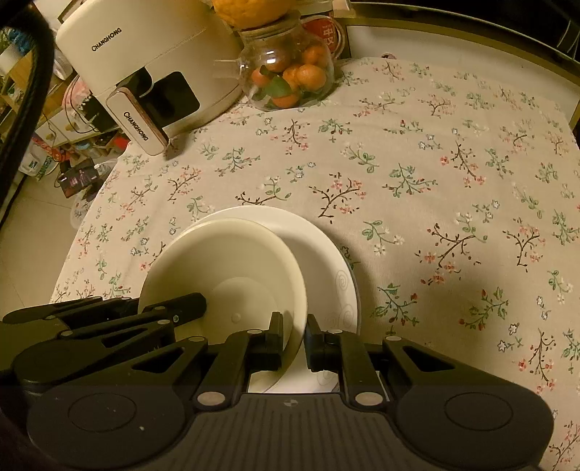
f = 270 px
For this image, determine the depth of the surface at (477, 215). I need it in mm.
213 millimetres
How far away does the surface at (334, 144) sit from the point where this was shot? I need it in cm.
28.5 centimetres
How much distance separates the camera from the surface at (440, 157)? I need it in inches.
9.7 inches
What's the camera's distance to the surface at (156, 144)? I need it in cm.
30.9 centimetres
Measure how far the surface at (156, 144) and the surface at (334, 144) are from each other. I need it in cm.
23.5 centimetres
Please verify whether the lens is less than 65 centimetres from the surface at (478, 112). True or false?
true
